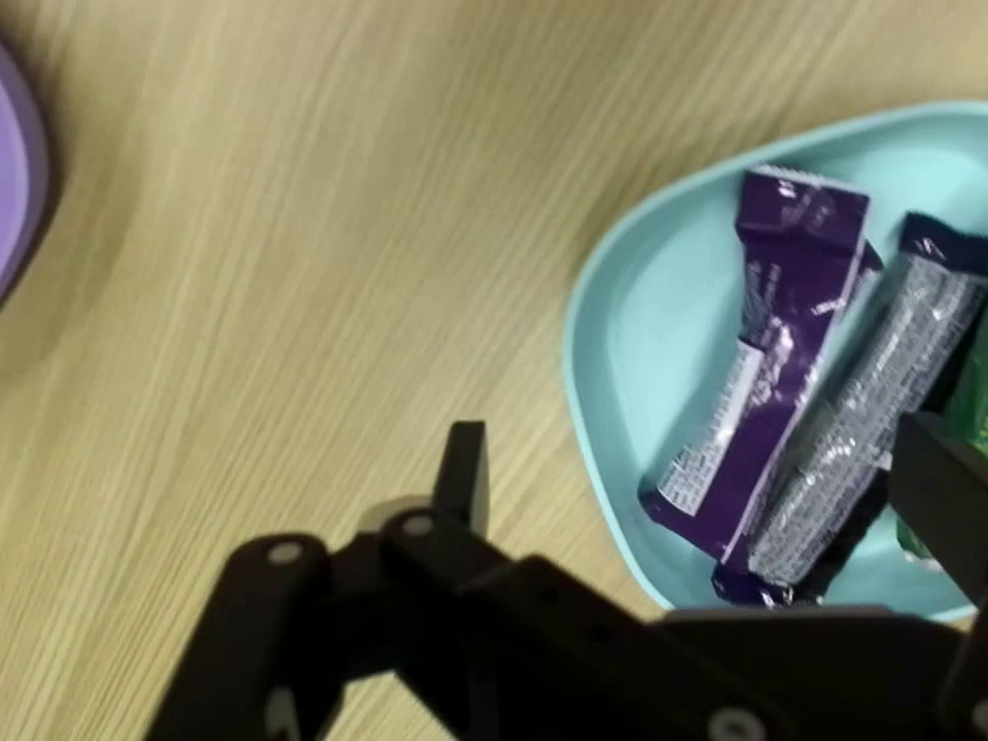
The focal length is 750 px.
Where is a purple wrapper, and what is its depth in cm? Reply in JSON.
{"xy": [810, 255], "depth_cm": 23.8}
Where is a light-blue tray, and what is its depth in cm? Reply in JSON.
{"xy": [975, 163], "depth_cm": 25.0}
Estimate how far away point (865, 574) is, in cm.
30.5
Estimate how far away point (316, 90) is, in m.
0.260
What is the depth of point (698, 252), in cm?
26.9
